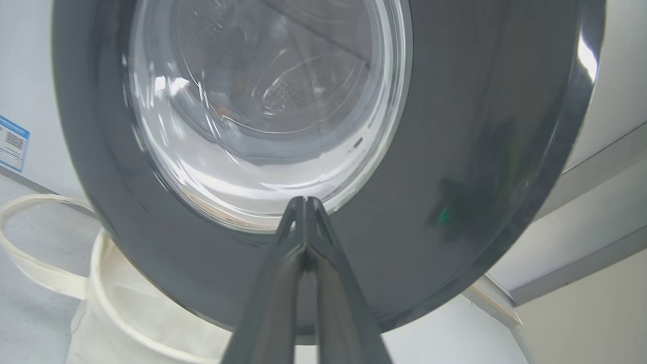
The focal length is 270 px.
From the camera, how far is the spot at pixel column 27, row 174?
About 41.1 cm.
From the camera, how far is the spot at pixel column 38, row 16?
About 27.8 cm.
From the camera, how far is the spot at pixel column 30, row 165?
About 40.1 cm.
From the camera, how far is the spot at pixel column 35, row 146?
About 38.1 cm.
From the camera, how far is the spot at pixel column 38, row 183?
About 42.2 cm.
From the camera, how far is the spot at pixel column 40, row 140?
About 37.5 cm.
